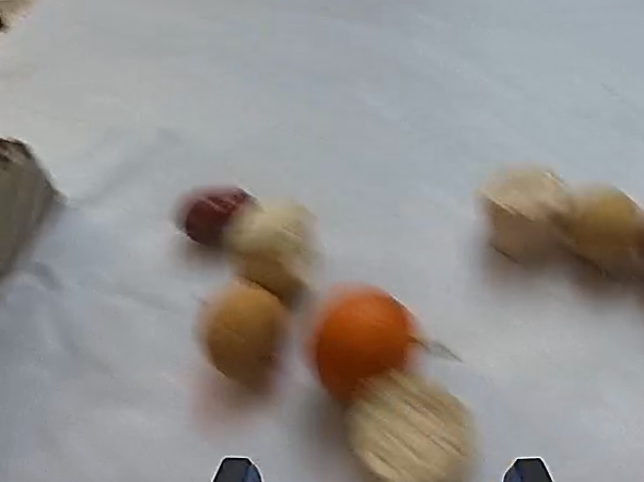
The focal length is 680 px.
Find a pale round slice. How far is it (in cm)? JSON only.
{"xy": [410, 432], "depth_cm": 17.3}
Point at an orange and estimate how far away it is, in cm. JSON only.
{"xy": [362, 339], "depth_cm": 18.1}
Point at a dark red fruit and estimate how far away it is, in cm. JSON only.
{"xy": [203, 210], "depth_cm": 23.7}
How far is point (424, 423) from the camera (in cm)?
17.3
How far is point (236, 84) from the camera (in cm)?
29.5
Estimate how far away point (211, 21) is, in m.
0.33
